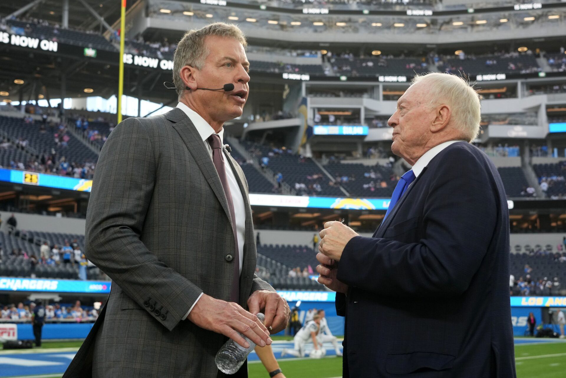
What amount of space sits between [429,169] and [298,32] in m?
52.4

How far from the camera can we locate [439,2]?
5594 cm

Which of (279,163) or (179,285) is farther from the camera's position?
(279,163)

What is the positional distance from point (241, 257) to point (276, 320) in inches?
13.3

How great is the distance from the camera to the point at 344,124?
47812 millimetres

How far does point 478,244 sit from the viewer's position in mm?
2359

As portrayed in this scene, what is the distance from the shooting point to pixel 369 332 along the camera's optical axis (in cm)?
254

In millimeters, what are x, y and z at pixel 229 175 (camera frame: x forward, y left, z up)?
(2945, 265, 68)

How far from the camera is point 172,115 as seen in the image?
2812mm

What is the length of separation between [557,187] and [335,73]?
19.7 meters

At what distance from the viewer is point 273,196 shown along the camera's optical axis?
39.4m

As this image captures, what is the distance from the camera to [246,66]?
3.00 metres

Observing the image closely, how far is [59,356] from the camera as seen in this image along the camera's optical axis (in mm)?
14719

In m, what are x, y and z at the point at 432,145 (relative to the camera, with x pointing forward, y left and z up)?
(2.77, -0.69, 0.20)

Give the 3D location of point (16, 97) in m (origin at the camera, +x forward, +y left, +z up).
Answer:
(49.47, 22.05, 7.53)

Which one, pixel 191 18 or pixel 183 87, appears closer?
pixel 183 87

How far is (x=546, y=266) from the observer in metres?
36.6

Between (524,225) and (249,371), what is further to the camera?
(524,225)

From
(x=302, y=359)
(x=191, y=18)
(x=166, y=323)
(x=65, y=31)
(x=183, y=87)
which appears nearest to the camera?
(x=166, y=323)

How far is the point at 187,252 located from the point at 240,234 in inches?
14.6

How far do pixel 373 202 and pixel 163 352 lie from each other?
129 feet

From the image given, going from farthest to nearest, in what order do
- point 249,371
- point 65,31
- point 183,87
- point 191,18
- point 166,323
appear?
1. point 191,18
2. point 65,31
3. point 249,371
4. point 183,87
5. point 166,323

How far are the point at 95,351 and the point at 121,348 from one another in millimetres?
214
